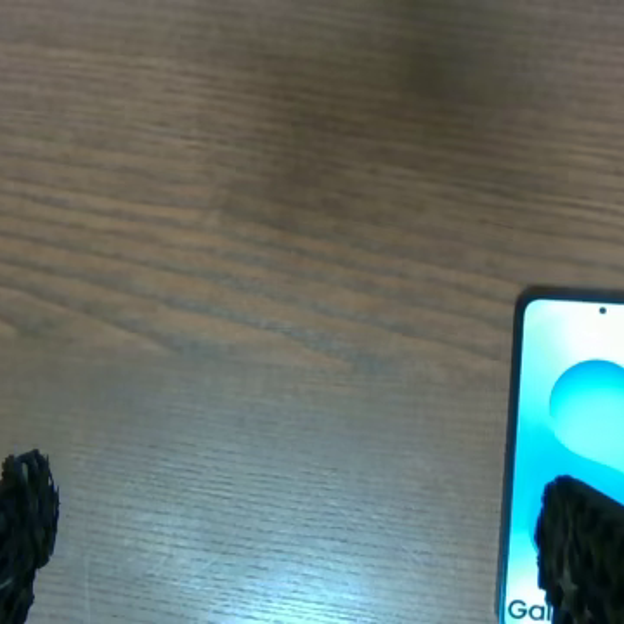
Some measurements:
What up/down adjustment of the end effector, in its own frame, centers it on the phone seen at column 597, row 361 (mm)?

down: 61 mm

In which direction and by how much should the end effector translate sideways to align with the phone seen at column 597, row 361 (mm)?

right: 139 mm

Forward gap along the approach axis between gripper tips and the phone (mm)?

approx. 151 mm

